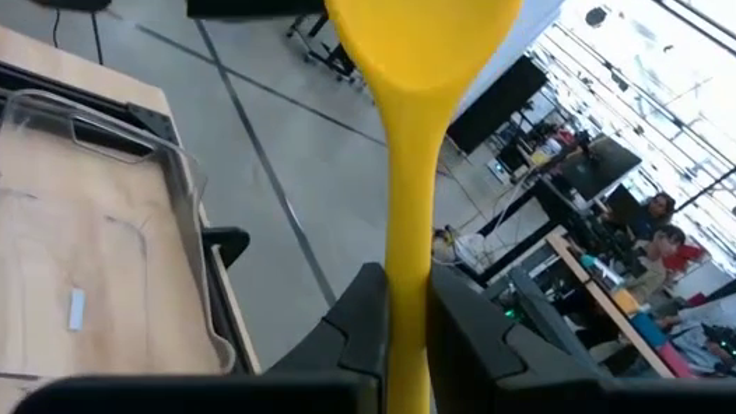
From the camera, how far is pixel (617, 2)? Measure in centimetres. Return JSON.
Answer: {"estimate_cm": 440.2}
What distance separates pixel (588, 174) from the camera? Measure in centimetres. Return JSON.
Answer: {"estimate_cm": 335.3}
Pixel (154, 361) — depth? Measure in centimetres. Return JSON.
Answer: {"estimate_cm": 39.8}
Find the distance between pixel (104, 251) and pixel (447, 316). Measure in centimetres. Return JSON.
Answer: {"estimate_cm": 45.2}
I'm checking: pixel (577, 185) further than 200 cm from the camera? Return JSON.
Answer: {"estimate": true}
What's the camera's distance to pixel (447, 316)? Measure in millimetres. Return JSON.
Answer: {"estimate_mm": 77}
